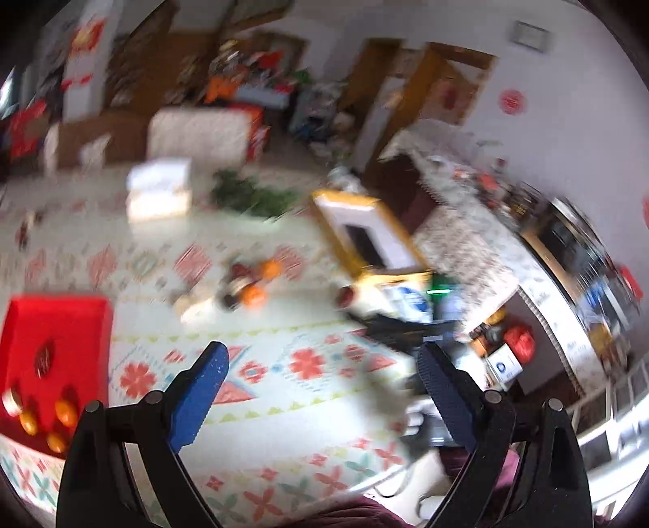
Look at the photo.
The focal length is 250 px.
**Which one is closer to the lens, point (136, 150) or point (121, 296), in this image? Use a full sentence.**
Of point (136, 150) and point (121, 296), the shallower in depth is point (121, 296).

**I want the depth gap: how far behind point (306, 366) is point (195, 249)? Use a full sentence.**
Seen from the camera, point (195, 249) lies further off than point (306, 366) by about 0.077 m.

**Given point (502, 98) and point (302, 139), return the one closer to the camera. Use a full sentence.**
Looking at point (502, 98) and point (302, 139), the camera sits closer to point (502, 98).

